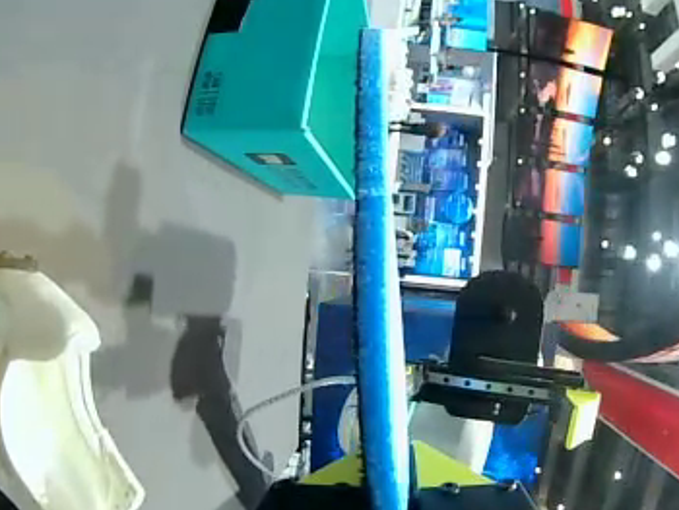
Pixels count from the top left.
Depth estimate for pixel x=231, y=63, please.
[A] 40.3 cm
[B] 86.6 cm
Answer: [A] 40.3 cm
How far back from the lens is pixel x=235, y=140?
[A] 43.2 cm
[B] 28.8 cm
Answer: [A] 43.2 cm
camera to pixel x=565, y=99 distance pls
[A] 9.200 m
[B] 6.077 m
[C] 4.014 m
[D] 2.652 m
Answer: [B] 6.077 m
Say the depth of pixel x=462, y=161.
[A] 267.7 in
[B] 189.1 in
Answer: [A] 267.7 in
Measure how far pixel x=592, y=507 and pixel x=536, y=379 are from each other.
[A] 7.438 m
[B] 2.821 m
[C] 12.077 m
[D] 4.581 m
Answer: [A] 7.438 m
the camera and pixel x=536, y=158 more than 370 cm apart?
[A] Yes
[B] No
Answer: [A] Yes
